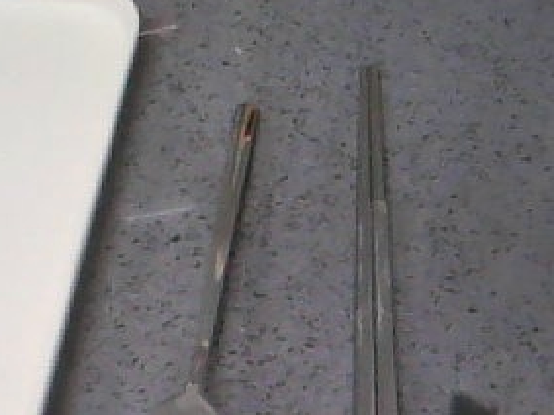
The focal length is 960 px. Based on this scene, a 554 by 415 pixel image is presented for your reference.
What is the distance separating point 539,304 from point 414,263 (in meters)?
0.043

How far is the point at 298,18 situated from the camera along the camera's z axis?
41.2cm

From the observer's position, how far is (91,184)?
33.4 centimetres

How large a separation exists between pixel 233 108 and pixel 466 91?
3.64 inches

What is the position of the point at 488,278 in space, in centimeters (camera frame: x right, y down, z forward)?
(7.1, 2.4, 32.3)

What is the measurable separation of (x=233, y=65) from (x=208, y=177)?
62mm

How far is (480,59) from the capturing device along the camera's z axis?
1.300 ft

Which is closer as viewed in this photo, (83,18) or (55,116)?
(55,116)

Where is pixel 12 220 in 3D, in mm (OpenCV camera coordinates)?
(-92, 4, 335)

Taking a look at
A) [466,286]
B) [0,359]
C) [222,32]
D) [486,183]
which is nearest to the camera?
[0,359]

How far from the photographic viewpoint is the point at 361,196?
0.344 meters

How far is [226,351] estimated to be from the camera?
0.304 m

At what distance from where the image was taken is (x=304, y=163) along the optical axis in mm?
357

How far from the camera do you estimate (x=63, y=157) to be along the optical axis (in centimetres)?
35.4

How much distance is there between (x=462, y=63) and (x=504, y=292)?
4.50 inches

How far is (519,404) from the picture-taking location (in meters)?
0.292

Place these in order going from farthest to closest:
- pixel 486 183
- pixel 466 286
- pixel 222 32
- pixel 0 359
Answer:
1. pixel 222 32
2. pixel 486 183
3. pixel 466 286
4. pixel 0 359

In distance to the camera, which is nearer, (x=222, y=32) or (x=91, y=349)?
(x=91, y=349)

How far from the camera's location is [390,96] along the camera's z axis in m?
0.382

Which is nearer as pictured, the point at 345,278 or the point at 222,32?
the point at 345,278

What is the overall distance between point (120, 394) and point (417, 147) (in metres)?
0.146

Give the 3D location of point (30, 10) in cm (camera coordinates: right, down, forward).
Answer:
(-10.4, -8.3, 41.0)

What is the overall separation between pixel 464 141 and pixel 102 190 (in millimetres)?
136
